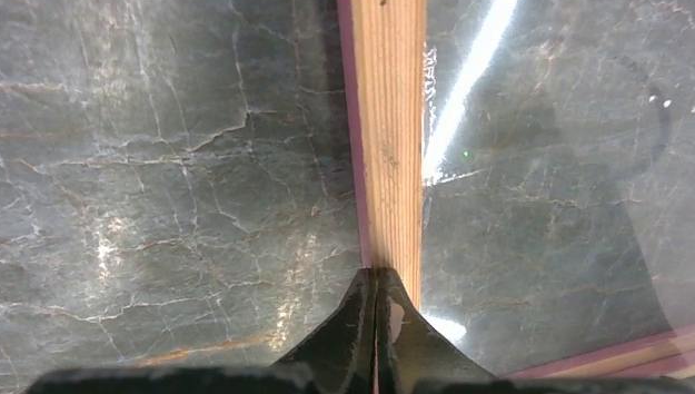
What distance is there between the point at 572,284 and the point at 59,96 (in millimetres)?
200

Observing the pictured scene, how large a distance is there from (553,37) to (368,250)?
0.263ft

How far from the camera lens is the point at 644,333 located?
250 millimetres

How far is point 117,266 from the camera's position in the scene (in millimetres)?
150

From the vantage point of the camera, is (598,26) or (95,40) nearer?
(95,40)

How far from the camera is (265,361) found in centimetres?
19.5

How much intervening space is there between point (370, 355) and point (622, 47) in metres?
0.117

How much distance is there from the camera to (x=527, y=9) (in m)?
0.125

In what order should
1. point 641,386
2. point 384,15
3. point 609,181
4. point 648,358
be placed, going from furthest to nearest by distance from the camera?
point 648,358 → point 609,181 → point 384,15 → point 641,386

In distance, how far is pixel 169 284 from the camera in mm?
159

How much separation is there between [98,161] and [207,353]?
0.294 ft

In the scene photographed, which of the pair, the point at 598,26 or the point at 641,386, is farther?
the point at 598,26

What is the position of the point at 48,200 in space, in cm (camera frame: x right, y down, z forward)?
(-7.9, 0.1, 13.3)

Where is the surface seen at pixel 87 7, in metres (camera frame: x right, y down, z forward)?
(-0.055, -0.040, 0.107)

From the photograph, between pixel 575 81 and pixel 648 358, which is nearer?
pixel 575 81

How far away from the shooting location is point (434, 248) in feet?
0.570

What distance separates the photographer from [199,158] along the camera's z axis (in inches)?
5.24

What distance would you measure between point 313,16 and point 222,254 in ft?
0.260

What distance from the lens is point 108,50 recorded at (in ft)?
0.369

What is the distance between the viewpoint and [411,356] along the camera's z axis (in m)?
0.079

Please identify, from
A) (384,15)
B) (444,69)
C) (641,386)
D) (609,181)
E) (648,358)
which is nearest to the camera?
(641,386)

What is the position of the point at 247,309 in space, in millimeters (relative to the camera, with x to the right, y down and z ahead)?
(-36, 41, 174)

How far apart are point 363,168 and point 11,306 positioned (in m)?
0.116
